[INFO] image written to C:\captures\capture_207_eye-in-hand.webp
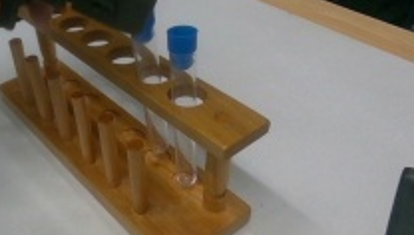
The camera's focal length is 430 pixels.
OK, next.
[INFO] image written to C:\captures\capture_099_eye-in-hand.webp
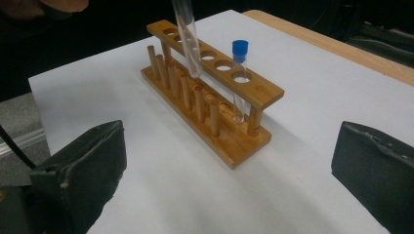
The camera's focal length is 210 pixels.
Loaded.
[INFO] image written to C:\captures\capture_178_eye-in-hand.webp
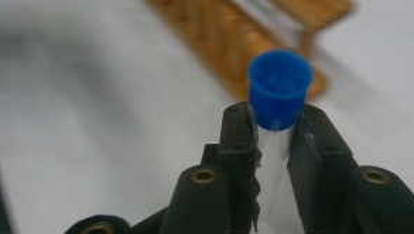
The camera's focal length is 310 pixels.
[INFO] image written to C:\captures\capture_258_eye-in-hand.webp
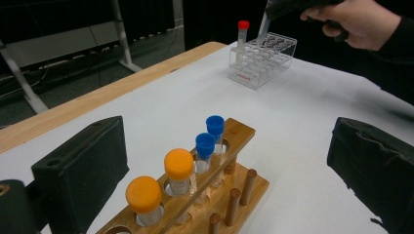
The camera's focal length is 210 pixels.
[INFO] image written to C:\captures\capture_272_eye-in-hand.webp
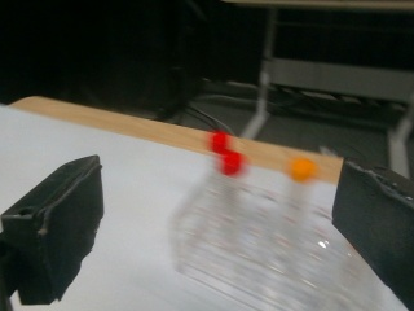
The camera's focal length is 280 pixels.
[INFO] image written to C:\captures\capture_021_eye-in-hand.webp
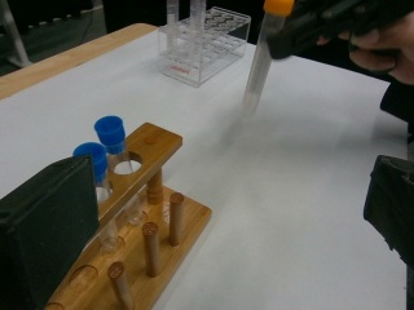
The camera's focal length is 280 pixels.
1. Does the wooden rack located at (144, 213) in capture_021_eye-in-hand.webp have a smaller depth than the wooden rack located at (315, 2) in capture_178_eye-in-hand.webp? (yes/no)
No.
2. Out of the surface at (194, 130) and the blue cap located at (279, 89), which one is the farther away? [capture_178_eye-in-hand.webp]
The surface at (194, 130).
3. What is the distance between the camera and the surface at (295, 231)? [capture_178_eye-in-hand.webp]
0.186 metres.
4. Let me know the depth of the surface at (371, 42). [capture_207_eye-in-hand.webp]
0.528 metres.
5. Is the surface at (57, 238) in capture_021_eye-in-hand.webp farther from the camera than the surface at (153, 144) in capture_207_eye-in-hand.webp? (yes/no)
No.
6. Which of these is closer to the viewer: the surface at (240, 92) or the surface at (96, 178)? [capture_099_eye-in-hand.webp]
The surface at (96, 178).
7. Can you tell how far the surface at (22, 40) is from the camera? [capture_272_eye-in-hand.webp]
1.313 metres.
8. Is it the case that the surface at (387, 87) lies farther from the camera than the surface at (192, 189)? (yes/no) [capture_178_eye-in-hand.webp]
Yes.
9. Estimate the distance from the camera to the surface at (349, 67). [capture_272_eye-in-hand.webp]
1.500 metres.
